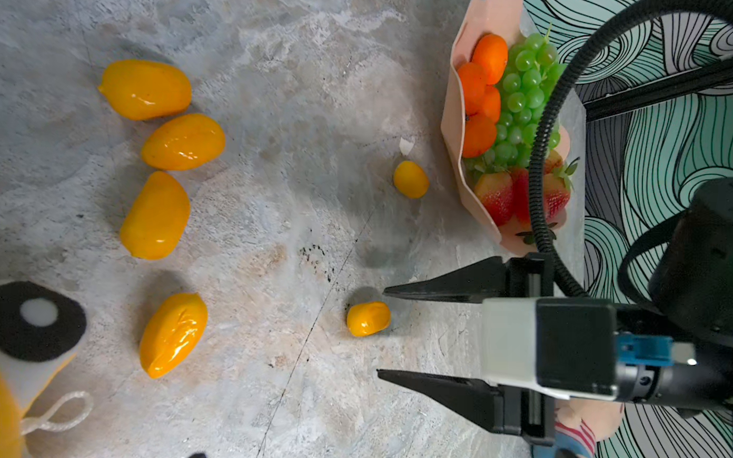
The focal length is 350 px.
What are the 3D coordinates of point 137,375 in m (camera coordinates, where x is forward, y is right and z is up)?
(0.170, -0.110, -0.066)

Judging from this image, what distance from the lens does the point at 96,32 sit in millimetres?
178

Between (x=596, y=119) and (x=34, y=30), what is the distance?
3.027 ft

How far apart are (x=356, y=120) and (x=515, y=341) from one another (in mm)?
208

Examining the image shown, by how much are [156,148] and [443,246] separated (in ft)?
0.84

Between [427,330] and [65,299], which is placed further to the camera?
[427,330]

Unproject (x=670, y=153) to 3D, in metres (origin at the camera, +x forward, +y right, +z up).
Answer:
(0.687, 0.601, 0.137)

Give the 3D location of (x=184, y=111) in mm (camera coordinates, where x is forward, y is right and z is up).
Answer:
(199, -96, 57)

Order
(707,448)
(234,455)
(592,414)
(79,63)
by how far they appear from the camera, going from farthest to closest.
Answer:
(707,448) > (592,414) > (234,455) > (79,63)

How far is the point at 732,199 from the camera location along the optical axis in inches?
6.55

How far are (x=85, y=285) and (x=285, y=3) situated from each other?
19.9 cm

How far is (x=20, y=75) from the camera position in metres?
0.16

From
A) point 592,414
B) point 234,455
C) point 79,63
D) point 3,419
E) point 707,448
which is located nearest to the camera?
point 3,419

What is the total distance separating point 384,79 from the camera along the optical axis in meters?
0.32

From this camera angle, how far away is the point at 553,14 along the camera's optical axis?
2.029ft

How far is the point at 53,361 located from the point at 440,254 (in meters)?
0.29

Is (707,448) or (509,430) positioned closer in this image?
(509,430)

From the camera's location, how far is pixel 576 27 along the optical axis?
636 millimetres

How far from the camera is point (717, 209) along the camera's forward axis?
0.531 ft

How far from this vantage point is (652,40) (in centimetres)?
64.0

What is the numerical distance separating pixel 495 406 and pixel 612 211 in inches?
28.41

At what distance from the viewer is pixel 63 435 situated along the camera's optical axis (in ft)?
0.49

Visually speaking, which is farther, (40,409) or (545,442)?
(545,442)
